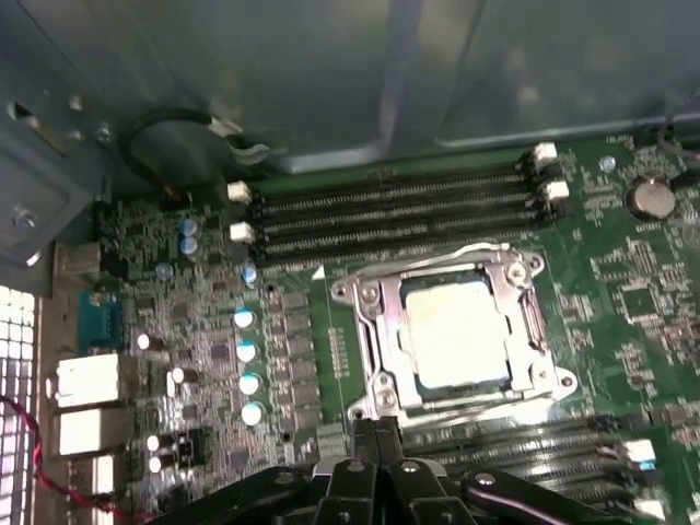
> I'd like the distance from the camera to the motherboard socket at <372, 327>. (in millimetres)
194 millimetres
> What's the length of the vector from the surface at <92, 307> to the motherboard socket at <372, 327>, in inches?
4.9 inches
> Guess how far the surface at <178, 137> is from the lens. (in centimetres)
17.7 centimetres
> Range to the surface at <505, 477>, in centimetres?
10.8 centimetres
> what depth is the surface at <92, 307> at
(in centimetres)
19.2 centimetres
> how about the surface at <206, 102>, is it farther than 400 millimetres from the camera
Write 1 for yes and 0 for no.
0
